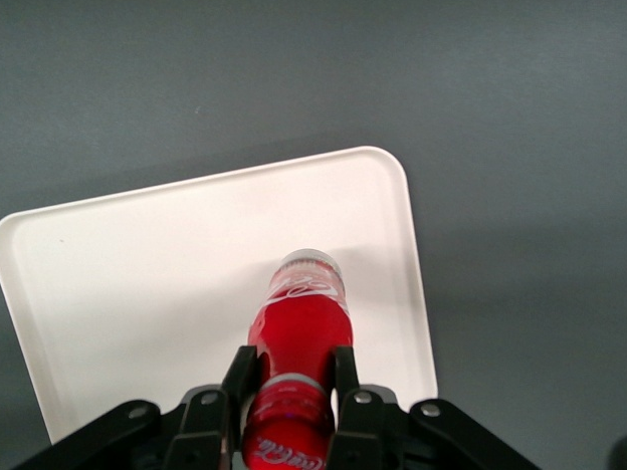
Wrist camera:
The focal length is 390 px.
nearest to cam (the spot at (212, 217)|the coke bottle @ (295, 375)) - The coke bottle @ (295, 375)
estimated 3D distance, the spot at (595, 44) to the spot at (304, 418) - 39.3 cm
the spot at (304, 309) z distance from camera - 16.5 cm
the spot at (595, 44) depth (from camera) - 33.0 cm
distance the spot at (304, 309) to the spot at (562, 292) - 31.1 cm
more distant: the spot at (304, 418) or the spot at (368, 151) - The spot at (368, 151)
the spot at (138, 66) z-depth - 33.2 cm
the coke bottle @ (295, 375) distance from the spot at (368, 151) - 24.9 cm
